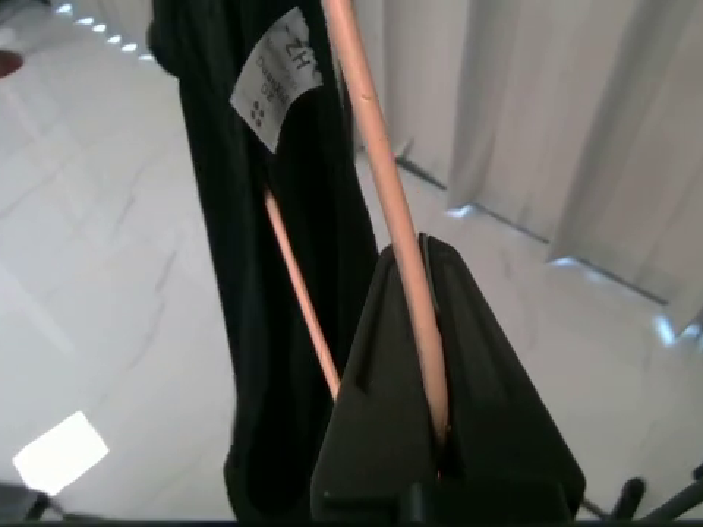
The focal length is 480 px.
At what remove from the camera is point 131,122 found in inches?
87.05

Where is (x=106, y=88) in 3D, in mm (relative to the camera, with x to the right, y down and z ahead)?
(-1225, -877, 2424)

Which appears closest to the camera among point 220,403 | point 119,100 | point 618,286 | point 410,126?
point 220,403

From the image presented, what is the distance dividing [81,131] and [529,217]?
6.405ft

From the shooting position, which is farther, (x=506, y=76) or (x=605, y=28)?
(x=506, y=76)

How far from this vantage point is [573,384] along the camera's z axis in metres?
1.262

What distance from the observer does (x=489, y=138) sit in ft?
5.018

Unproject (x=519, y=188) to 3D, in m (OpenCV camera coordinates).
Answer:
(0.565, -0.254, 1.570)

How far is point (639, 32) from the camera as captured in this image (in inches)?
40.62

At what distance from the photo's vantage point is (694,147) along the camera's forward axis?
1.101 meters

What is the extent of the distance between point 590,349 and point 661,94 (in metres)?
0.697

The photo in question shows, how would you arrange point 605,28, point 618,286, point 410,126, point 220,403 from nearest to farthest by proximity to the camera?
point 605,28 < point 220,403 < point 618,286 < point 410,126

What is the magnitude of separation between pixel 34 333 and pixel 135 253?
0.377m

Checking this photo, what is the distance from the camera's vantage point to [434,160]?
5.900ft

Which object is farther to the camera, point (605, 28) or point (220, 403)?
point (220, 403)

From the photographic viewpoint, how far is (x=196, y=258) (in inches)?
64.26

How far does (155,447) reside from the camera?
119.2 cm

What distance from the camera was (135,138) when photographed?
2.127 meters

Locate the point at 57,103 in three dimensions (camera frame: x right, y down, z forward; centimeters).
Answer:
(-141.2, -77.3, 234.0)

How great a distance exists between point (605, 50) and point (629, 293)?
74.6cm

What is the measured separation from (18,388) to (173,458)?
50.4cm

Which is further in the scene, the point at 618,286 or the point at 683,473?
the point at 618,286

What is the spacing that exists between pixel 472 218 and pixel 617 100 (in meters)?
0.653
